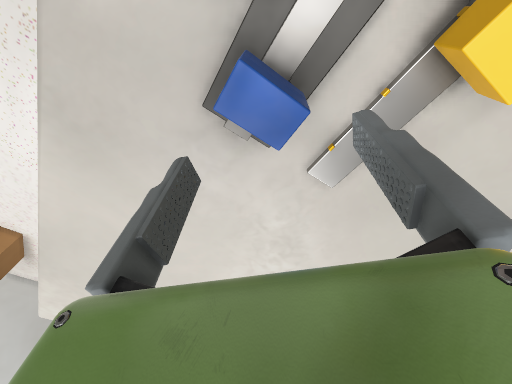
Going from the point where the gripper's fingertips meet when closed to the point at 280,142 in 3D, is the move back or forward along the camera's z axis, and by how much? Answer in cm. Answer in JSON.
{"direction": "forward", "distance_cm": 5.7}

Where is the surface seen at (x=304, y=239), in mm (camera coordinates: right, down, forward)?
(93, 91, 421)

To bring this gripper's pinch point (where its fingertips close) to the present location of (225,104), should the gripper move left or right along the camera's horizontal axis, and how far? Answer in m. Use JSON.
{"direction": "left", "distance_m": 0.033}

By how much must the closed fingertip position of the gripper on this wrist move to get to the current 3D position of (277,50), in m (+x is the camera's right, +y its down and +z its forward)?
(0.013, -0.109, 0.068)

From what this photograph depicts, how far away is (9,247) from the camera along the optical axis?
1661mm

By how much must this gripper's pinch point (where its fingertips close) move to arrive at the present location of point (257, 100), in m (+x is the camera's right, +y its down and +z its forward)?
(-0.006, -0.047, 0.035)

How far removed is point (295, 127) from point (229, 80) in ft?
0.215

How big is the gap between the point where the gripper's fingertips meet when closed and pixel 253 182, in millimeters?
200

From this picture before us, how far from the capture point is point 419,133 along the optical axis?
0.916ft

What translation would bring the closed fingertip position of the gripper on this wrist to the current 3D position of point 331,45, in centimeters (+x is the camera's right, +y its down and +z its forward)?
(6.8, -12.0, 7.6)

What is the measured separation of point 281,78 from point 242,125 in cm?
6.1

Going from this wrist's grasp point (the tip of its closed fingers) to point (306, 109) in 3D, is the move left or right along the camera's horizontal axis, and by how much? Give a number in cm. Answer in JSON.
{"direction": "right", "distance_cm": 3.4}

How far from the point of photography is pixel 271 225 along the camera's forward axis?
1.319ft

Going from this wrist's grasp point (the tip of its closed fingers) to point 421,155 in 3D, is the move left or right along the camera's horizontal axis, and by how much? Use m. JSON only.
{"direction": "right", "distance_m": 0.053}

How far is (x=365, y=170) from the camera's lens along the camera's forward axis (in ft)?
1.043

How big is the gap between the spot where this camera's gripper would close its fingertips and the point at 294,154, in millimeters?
173

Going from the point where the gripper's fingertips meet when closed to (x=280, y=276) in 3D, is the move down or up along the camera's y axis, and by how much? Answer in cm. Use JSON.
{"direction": "down", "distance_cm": 4.5}

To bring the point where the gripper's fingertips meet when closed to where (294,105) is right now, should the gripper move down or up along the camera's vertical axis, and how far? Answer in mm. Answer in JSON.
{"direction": "up", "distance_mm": 44}

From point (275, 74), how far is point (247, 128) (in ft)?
0.189

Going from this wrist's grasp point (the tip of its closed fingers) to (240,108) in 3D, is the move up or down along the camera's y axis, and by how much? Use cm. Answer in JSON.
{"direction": "up", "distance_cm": 4.3}
